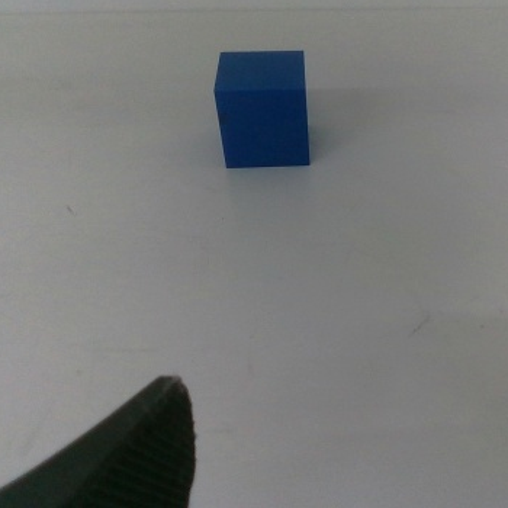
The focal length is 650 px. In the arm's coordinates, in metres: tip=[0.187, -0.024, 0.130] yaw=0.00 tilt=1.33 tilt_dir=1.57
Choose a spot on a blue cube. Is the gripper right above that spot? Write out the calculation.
Blue cube: pixel (263, 109)
Spot straight below the gripper: below the picture
Gap right in the picture ≈ -0.058 m
Gap up in the picture ≈ 0.271 m
Picture right, in the arm's axes = (cos(yaw), sin(yaw)) = (cos(0.00), sin(0.00)) = (1.000, 0.000)
Picture up, in the arm's axes = (-sin(yaw), cos(yaw)) = (0.000, 1.000)
Move = gap right × picture right + gap up × picture up = -0.058 × (1.000, 0.000) + 0.271 × (0.000, 1.000) = (-0.058, 0.271) m
Goal = tip + move = (0.187, -0.024) + (-0.058, 0.271) = (0.129, 0.247) m
Distance to move = √((-0.058)² + 0.271²) = 0.277 m
Lined up (within 0.02 m)? 0.277 ≥ 0.02, so no
